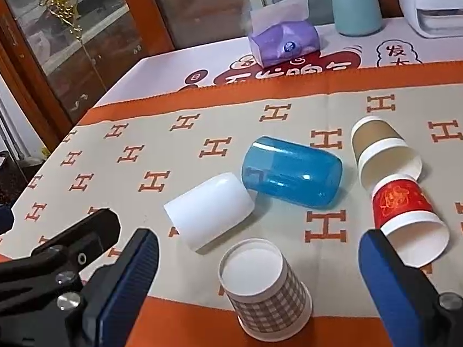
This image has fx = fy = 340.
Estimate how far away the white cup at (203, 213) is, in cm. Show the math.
Physical size ≈ 8.8 cm
Endpoints: (176, 229), (246, 190)
Apparent size = √((246 - 176)² + (229 - 190)²) = 80 px
Depth = focal length · physical size / apparent size = 340 · 8.8 / 80 = 37.4 cm
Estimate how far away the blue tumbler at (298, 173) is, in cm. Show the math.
Physical size ≈ 11.2 cm
Endpoints: (243, 160), (339, 184)
Apparent size = √((339 - 243)² + (184 - 160)²) = 99 px
Depth = focal length · physical size / apparent size = 340 · 11.2 / 99 = 38.5 cm
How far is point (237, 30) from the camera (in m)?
0.911
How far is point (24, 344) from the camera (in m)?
0.062
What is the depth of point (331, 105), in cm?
52.3
